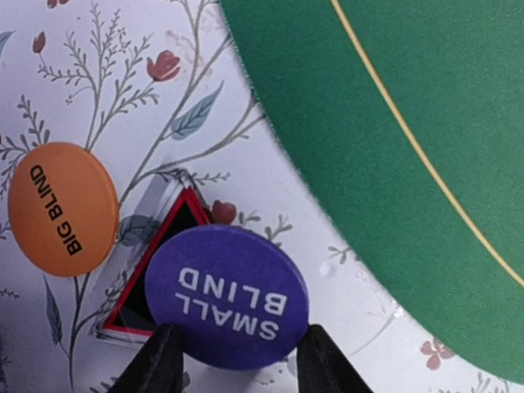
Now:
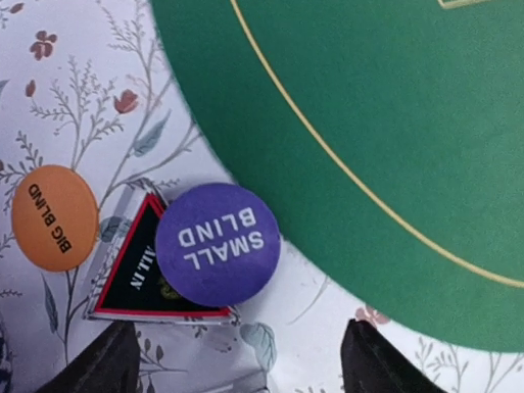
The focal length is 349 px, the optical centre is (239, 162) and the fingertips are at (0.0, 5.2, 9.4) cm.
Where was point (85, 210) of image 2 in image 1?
[101, 204]
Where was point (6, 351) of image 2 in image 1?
out of view
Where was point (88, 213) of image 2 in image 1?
[105, 208]
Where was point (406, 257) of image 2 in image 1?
[485, 287]
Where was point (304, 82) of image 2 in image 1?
[398, 64]
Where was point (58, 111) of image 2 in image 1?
[73, 73]
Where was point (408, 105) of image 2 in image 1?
[508, 107]
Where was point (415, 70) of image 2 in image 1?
[517, 67]
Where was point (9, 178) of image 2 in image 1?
[7, 154]
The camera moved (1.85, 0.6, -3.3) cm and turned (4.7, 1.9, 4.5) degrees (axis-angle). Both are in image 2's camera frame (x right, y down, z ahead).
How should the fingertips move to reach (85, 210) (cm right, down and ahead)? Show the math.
In image 1: (101, 204)
Lens distortion: large, but it mostly cancels out here
Without the rotation = (101, 204) rotated by (-4.7, -1.9, -4.5) degrees = (90, 246)
Shift in y = 246 − 210 = 36 px
Pixels from centre = 246 − 162 = 84 px
Depth = (focal length × move down − pixels from centre × move ahead) ÷ shift = (349 × 0.6 − 84 × (-3.3)) ÷ 36 = (209.4 − (-277.2)) ÷ 36 = 486.6 ÷ 36 = 13.5 cm
Right of the camera ≈ -6.4 cm
Down from the camera ≈ 2.0 cm
From the fingertips = (right, down, depth) − fingertips = (-6.4, 2.0, 13.5) − (0.0, 5.2, 9.4) = (-6.4, -3.2, 4.1) cm
Would closing now pinch that exact spot? no
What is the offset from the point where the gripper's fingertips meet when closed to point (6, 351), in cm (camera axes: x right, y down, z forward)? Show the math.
In image 1: out of view, so can't triangulate
Depth ≈ 11.2 cm
Right of the camera ≈ -10.0 cm
Down from the camera ≈ 8.2 cm
From the fingertips = (right, down, depth) − fingertips = (-10.0, 8.2, 11.2) − (0.0, 5.2, 9.4) = (-10.0, 3.0, 1.8) cm
Would closing now pinch that exact spot? no
